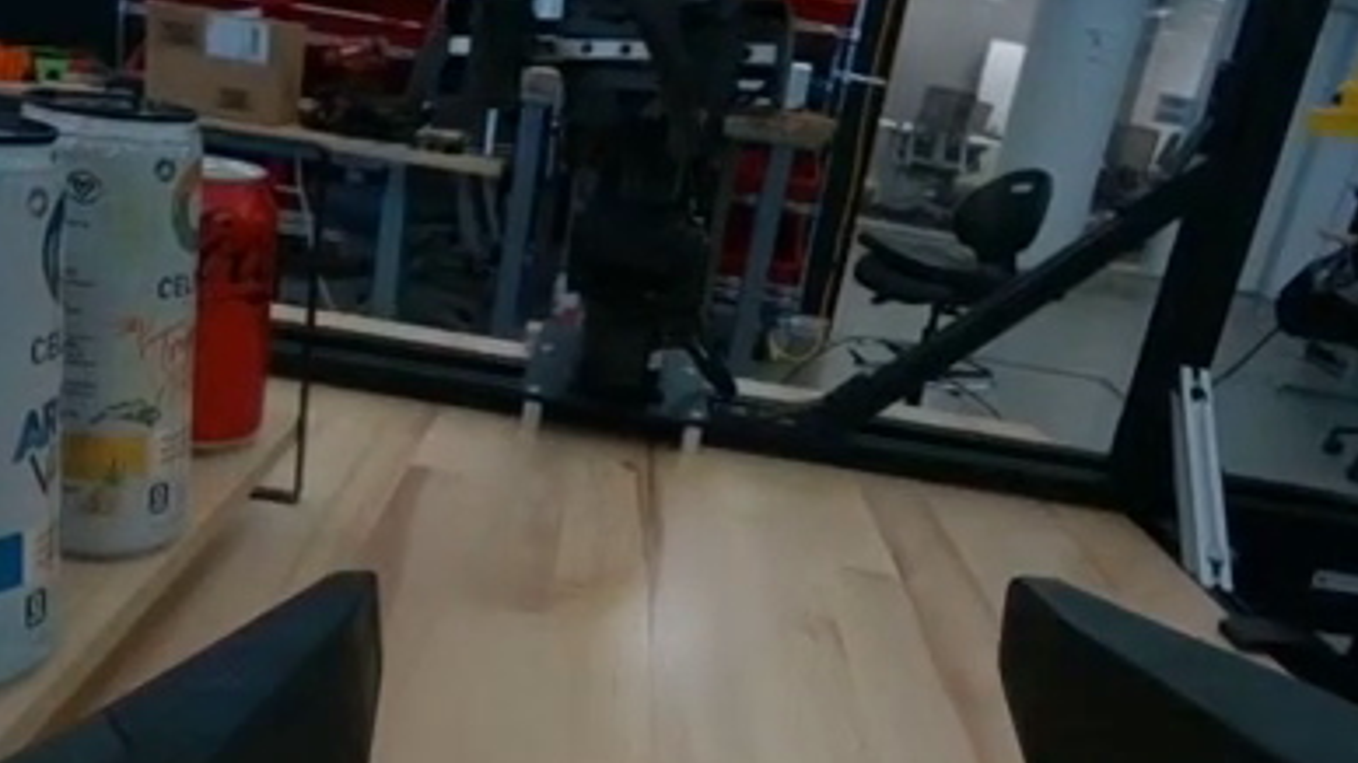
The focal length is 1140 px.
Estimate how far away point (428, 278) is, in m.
3.485
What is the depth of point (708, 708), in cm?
45.7
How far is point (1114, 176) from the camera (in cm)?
468.1
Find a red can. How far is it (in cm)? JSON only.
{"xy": [239, 187], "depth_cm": 47.4}
